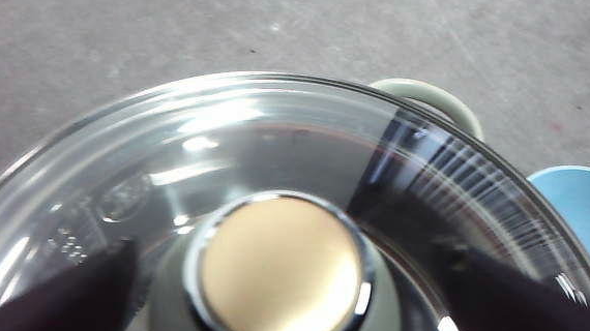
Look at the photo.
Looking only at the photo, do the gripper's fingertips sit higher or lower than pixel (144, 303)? higher
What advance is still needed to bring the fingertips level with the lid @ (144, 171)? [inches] 2.8 in
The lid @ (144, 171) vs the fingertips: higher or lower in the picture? higher
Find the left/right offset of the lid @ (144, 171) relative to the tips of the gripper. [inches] left: 2.4 in
